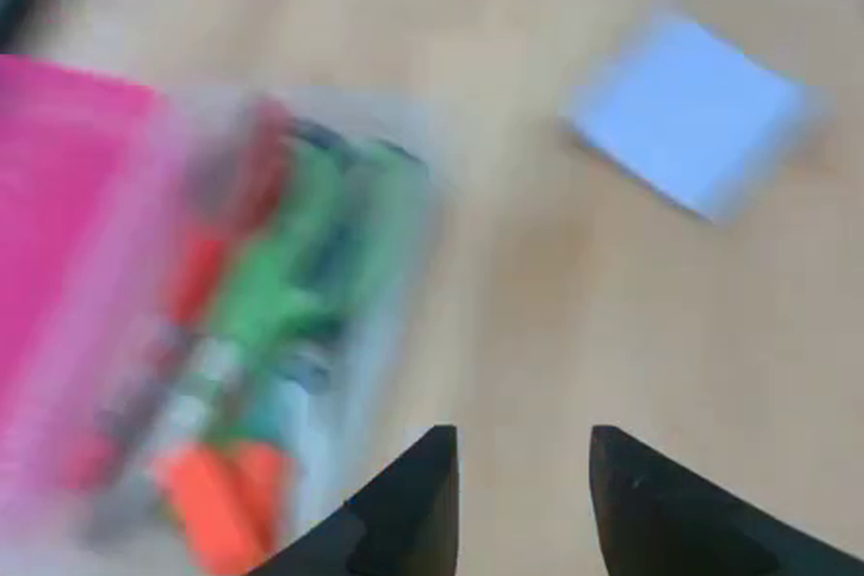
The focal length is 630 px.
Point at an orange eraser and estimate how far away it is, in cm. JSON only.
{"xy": [221, 534], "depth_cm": 21.8}
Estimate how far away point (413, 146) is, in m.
0.296
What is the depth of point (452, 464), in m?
0.091
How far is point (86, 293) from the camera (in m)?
0.252
